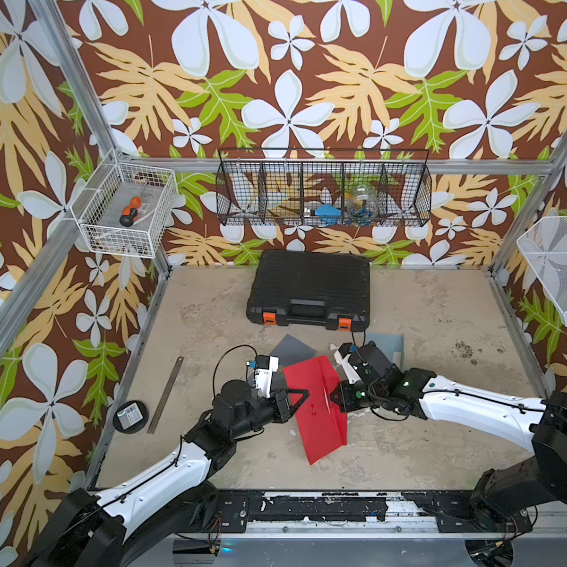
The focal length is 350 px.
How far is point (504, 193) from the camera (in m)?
1.04
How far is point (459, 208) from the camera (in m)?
1.08
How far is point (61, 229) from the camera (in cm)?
73.6
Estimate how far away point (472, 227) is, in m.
1.14
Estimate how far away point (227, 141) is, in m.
0.92
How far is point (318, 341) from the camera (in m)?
1.04
